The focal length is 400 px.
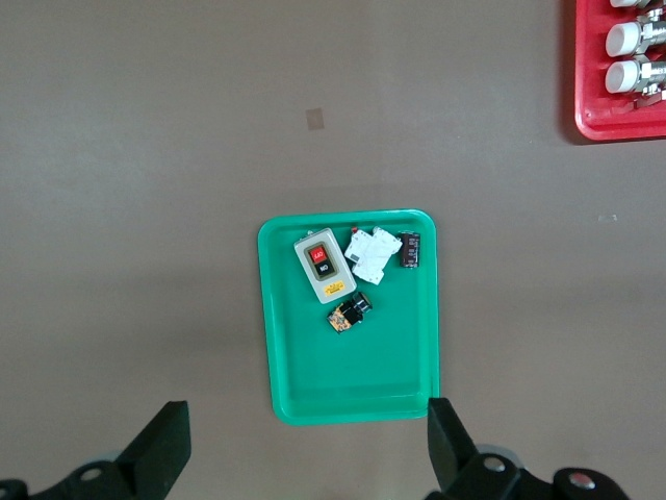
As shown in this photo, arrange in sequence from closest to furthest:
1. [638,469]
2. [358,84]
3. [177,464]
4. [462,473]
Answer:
[462,473] < [177,464] < [358,84] < [638,469]

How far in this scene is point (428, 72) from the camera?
1.926 feet

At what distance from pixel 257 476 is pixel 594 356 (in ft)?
1.96

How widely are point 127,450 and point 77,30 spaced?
66.8 cm

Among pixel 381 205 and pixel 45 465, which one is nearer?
pixel 381 205

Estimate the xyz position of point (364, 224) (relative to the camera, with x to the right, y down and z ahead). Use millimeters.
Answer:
(43, -45, 608)

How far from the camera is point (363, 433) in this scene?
2.207ft

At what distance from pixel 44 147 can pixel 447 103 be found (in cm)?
60.4

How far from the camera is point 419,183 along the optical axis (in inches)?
24.07

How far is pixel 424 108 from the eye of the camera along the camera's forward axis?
1.952 ft

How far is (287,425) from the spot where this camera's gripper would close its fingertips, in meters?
0.56

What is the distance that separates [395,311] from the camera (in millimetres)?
638

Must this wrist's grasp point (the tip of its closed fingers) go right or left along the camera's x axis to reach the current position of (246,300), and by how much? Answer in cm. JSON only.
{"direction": "left", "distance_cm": 13.2}

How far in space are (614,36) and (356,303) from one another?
20.65 inches

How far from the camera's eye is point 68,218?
61.3 cm

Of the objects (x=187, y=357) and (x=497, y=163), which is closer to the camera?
(x=497, y=163)

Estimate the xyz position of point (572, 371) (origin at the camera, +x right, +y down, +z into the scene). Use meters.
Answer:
(0.391, 0.193, 0.661)

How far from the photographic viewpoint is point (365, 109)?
59.4cm

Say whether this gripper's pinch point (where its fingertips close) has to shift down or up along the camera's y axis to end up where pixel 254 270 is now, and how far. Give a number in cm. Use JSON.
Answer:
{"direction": "up", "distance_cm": 3.8}

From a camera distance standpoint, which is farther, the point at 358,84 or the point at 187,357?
the point at 187,357

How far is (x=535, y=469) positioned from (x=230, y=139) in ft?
2.43

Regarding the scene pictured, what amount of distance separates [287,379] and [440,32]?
1.884ft

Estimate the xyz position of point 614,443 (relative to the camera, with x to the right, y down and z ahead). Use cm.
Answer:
(47.4, 32.1, 68.1)

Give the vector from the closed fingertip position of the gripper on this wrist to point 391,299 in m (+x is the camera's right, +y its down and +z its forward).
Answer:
(0.097, 0.008, 0.470)

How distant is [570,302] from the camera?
0.64 m

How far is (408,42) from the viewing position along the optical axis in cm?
58.1

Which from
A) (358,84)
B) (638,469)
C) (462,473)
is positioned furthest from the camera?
(638,469)
